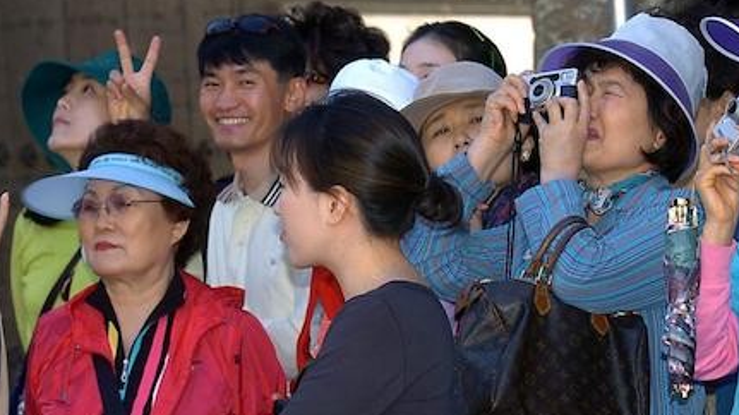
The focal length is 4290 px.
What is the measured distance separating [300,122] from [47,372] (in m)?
2.28

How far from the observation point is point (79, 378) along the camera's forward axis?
10265 millimetres

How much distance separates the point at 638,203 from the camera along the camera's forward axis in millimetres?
9332

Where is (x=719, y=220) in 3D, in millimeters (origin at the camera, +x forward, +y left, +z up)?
(8677, -708, -26)

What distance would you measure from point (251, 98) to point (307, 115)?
365 cm

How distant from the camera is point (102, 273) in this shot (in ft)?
34.9

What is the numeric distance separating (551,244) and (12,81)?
7.24 m

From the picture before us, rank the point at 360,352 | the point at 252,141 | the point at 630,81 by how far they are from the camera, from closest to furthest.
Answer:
the point at 360,352 < the point at 630,81 < the point at 252,141

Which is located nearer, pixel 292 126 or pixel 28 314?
pixel 292 126

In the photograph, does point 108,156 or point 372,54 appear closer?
point 108,156

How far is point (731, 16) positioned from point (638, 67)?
5.45ft

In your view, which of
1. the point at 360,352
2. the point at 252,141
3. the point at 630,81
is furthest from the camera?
the point at 252,141

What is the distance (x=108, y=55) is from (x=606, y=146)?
4.06m

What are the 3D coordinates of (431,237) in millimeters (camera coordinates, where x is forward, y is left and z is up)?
(9977, -144, -70)

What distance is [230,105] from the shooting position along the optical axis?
39.6ft

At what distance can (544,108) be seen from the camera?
9.42 m

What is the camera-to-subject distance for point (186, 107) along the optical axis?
16.5 m

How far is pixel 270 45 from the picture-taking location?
482 inches

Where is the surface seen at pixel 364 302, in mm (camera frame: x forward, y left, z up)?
(7965, 10, -177)

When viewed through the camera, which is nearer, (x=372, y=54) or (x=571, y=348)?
(x=571, y=348)

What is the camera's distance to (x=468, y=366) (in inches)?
352

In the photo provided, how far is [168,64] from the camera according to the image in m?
16.4

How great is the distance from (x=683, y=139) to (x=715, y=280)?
954mm
